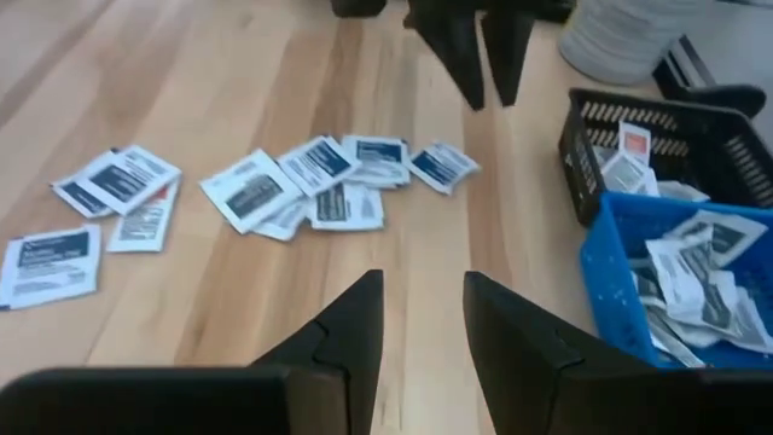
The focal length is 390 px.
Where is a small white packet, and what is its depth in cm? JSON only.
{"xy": [318, 164], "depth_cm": 30.6}
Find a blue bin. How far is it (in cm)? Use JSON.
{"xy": [637, 218], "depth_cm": 26.4}
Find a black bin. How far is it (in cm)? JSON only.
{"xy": [709, 152], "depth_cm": 34.3}
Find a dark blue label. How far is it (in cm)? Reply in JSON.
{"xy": [116, 181], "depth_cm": 27.4}
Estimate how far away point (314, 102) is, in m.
0.347
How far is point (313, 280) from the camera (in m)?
0.256
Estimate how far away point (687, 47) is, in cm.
45.2
